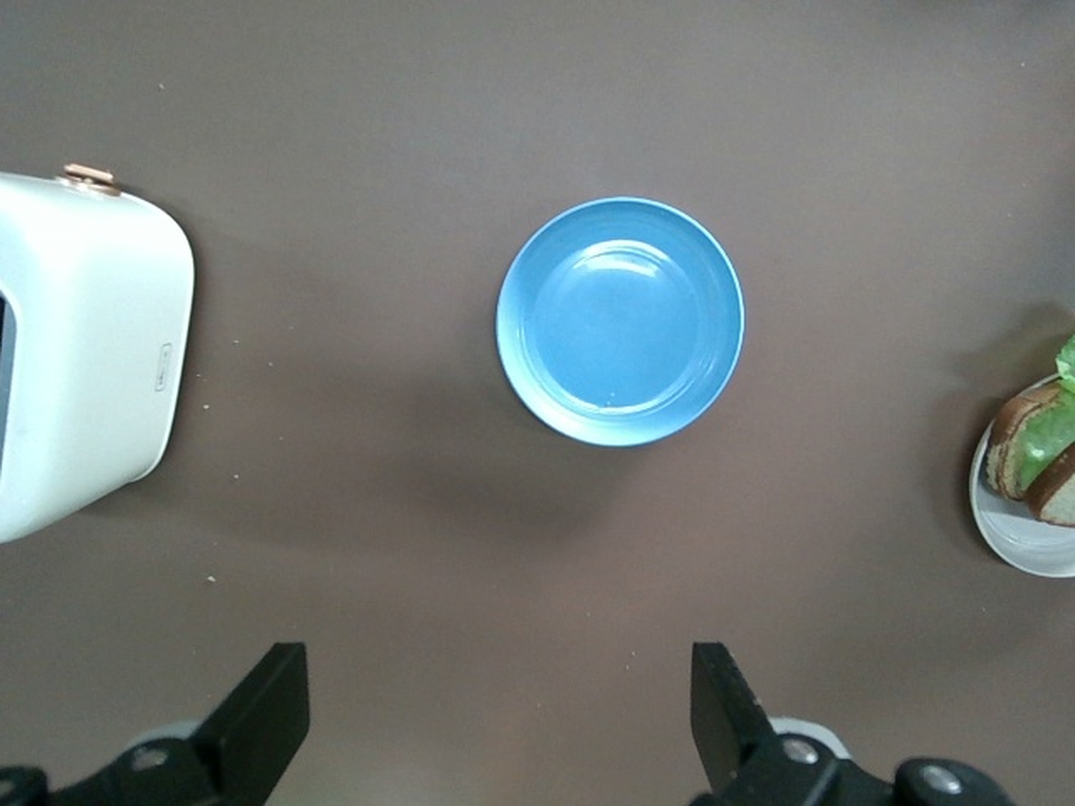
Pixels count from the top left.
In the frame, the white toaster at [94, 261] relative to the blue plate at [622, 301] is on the left.
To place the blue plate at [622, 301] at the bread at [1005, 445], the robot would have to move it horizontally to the right in the image.
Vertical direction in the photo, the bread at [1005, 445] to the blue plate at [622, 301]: up.
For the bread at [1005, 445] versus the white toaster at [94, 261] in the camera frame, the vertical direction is down.
